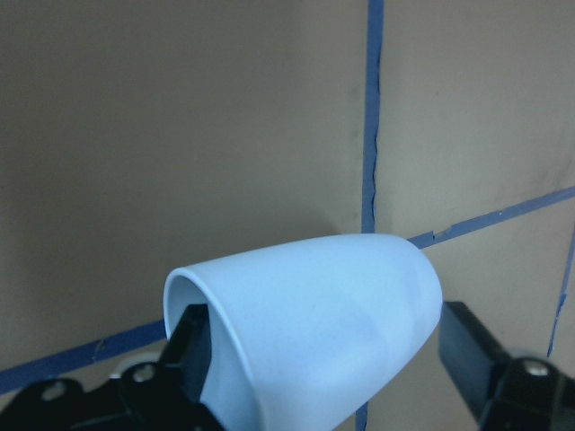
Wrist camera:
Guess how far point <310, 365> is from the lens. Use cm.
12.8

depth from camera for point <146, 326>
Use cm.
17.9

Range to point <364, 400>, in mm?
150

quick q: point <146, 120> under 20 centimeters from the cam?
yes

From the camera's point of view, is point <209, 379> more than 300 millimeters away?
no

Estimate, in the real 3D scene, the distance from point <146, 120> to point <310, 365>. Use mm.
105

